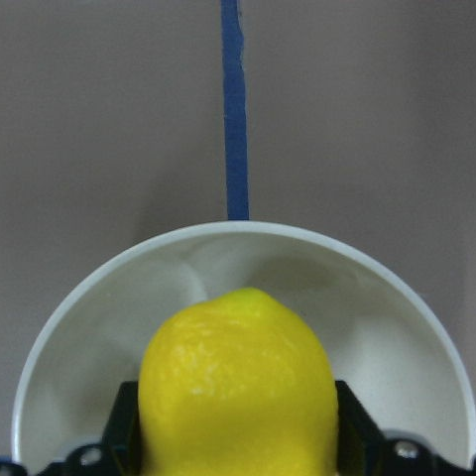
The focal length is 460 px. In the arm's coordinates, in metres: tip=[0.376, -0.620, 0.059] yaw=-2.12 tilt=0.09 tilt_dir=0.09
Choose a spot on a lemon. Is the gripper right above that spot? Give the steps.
Lemon: pixel (236, 382)
Where the gripper would land: (232, 404)
Gap right in the picture ≈ 0.001 m
Gap up in the picture ≈ 0.020 m
Picture right, in the arm's axes = (cos(yaw), sin(yaw)) = (cos(-2.12), sin(-2.12)) = (-0.522, -0.853)
Picture up, in the arm's axes = (-sin(yaw), cos(yaw)) = (0.853, -0.522)
Move = gap right × picture right + gap up × picture up = 0.001 × (-0.522, -0.853) + 0.020 × (0.853, -0.522) = (0.017, -0.011) m
Goal = tip + move = (0.376, -0.620) + (0.017, -0.011) = (0.393, -0.631) m
Distance to move = √(0.017² + (-0.011)²) = 0.02025 m
Lined up (within 0.02 m)? 0.02025 ≥ 0.02, so no
